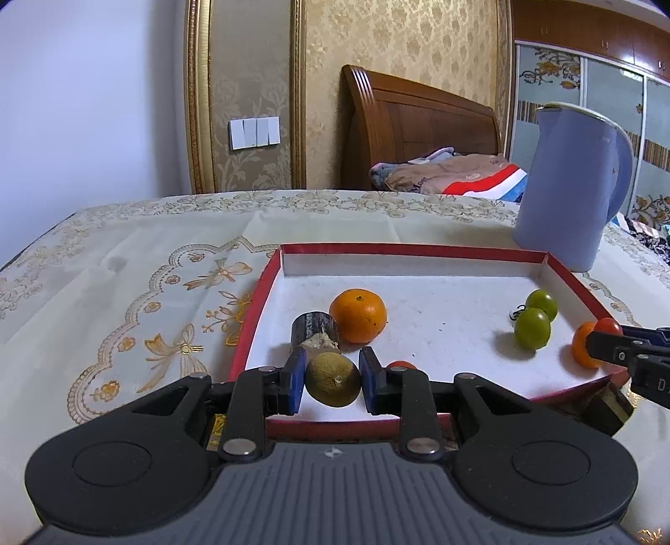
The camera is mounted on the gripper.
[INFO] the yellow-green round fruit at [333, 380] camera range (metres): 0.128
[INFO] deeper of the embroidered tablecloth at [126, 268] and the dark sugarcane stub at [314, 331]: embroidered tablecloth
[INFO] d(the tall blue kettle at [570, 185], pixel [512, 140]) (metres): 3.419
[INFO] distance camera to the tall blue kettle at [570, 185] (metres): 0.320
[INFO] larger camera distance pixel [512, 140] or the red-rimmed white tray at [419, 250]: pixel [512, 140]
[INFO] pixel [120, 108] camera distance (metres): 0.609
